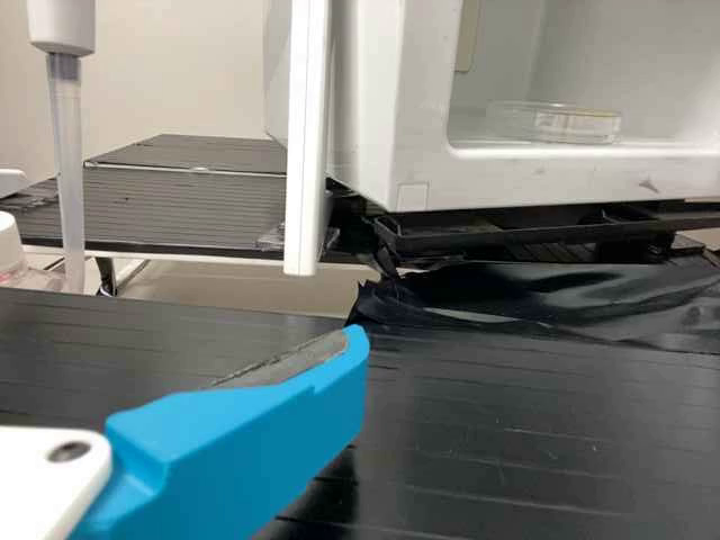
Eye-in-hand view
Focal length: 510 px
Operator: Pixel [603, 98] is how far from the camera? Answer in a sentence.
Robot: The camera is separated from pixel [603, 98] by 19.2 inches.
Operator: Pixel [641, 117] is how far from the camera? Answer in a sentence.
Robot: The camera is separated from pixel [641, 117] by 17.8 inches.
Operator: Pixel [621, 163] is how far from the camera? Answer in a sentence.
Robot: The camera is separated from pixel [621, 163] by 13.0 inches.
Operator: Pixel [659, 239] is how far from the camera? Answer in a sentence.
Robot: The camera is separated from pixel [659, 239] by 15.2 inches.
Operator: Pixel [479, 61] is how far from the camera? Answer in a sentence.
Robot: The camera is separated from pixel [479, 61] by 22.2 inches.
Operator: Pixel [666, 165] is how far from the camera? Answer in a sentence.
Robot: The camera is separated from pixel [666, 165] by 13.6 inches.
